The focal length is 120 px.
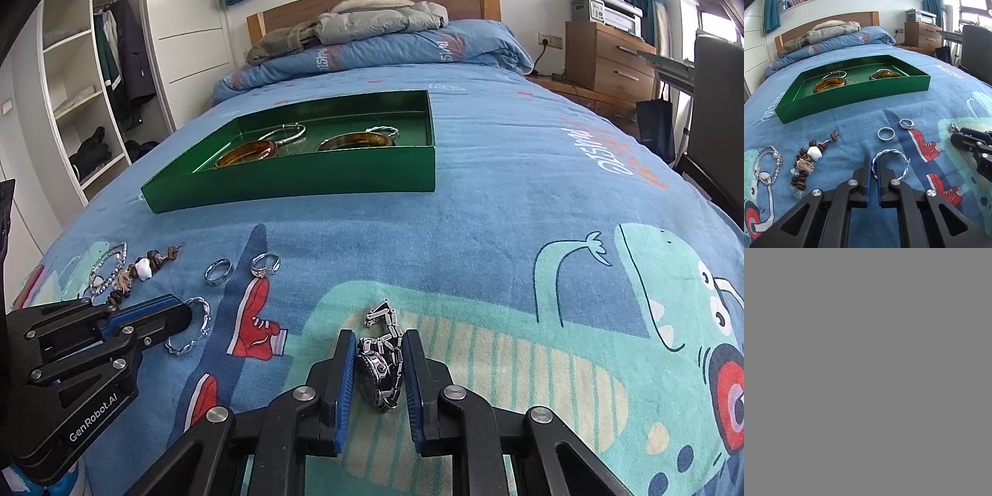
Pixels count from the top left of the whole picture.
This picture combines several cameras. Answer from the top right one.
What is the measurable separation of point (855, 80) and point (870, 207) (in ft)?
0.84

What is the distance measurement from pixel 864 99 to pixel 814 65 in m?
0.49

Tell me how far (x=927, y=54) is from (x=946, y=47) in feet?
1.13

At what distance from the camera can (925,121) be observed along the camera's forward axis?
0.503 ft

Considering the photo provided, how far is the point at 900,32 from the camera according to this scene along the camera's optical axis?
145.1 cm

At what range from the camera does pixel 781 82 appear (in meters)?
0.43

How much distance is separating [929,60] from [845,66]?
396 mm

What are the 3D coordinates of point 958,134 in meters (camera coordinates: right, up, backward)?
(0.115, -0.012, -0.116)

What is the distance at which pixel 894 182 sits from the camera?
0.07 metres

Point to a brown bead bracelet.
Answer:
[807,162]

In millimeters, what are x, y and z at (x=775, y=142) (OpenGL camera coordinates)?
(-160, -30, -153)

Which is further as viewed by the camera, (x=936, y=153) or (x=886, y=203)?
(x=936, y=153)

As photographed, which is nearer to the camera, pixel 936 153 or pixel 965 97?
pixel 936 153

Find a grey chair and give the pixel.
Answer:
(979,49)

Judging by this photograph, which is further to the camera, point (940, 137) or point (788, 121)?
point (788, 121)

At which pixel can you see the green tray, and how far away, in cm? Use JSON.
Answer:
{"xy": [857, 95], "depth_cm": 18.8}

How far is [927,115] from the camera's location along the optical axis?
0.525ft

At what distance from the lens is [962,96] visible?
196 mm

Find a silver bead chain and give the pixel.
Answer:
(768, 168)

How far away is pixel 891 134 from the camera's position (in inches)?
5.58

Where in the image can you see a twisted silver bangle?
(901,158)

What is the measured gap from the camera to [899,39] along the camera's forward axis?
1.55 m
